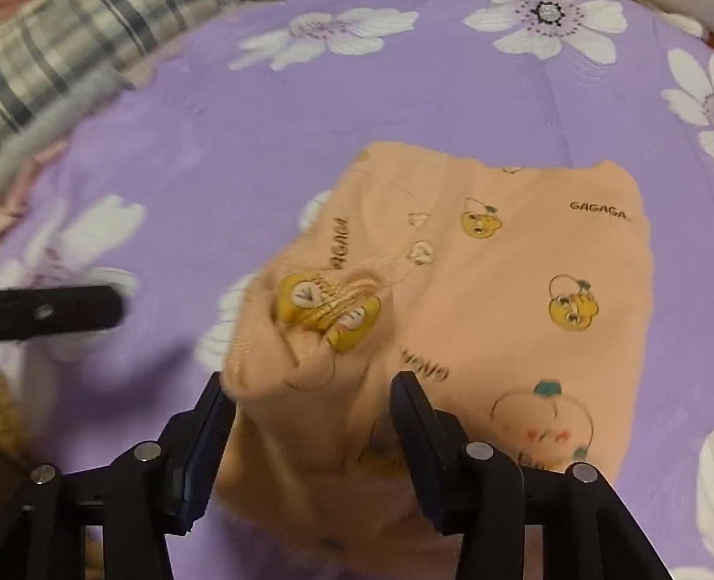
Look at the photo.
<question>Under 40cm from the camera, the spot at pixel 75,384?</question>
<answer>yes</answer>
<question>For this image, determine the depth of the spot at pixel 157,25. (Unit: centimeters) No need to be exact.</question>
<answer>51cm</answer>
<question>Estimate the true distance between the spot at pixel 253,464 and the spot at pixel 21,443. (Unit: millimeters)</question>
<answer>189mm</answer>
